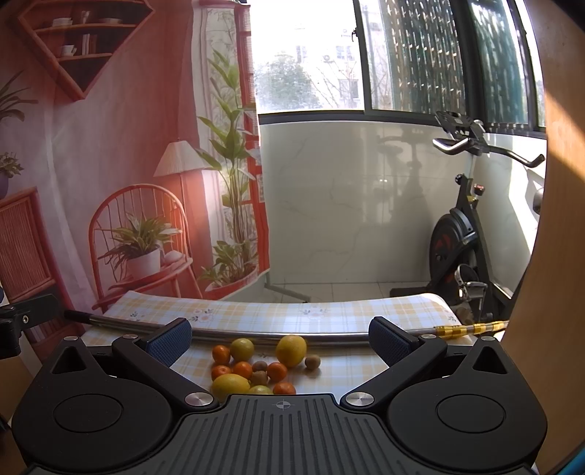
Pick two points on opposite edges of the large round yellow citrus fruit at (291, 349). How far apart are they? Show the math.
True size ~ 5.4 cm
Edges: (279, 341), (303, 358)
Apparent size = sqrt((303 - 279)**2 + (358 - 341)**2) = 29 px
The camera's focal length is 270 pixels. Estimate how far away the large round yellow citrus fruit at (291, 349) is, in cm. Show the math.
Distance = focal length * true size / apparent size = 270 * 5.4 / 29 = 50.3 cm
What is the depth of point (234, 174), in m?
1.192
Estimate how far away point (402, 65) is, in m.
1.287
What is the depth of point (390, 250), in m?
1.583
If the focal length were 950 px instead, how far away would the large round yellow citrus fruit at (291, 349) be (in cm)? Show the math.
Distance = focal length * true size / apparent size = 950 * 5.4 / 29 = 176.9 cm
